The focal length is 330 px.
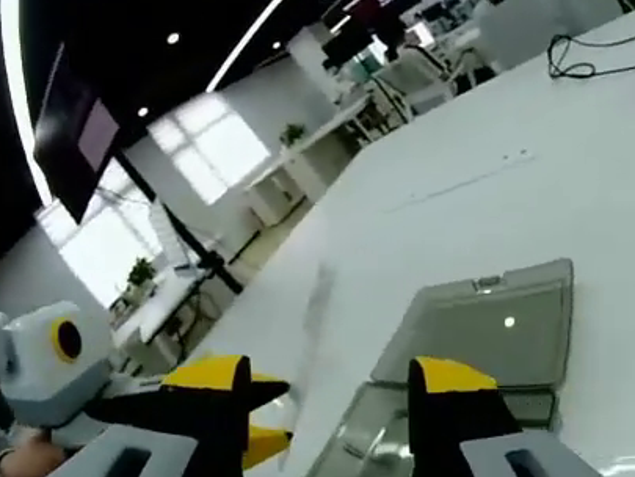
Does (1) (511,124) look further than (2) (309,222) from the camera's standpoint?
No

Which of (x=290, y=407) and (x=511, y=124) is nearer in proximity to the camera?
(x=290, y=407)

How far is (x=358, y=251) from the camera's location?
1.915 ft

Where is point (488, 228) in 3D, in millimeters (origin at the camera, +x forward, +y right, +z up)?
(369, 209, 10)

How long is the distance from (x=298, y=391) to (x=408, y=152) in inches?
26.79

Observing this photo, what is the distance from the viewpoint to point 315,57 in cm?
485.3

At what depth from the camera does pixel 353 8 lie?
7.319ft

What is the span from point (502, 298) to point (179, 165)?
16.895ft

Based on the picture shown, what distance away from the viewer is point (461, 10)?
439.9 centimetres

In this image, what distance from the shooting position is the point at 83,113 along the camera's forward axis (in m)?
0.70

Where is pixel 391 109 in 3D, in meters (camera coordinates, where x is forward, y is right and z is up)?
(3.961, 0.943, 1.652)

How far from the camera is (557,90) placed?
481 mm

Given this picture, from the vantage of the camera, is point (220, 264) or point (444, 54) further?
point (444, 54)

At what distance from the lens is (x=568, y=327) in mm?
168

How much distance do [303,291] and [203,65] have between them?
505.6cm

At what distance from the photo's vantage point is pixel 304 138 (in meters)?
4.19

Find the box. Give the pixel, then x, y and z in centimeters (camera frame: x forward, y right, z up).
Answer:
(469,353), at (23.0, 11.7, -9.2)

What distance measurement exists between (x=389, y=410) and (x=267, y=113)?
18.865ft
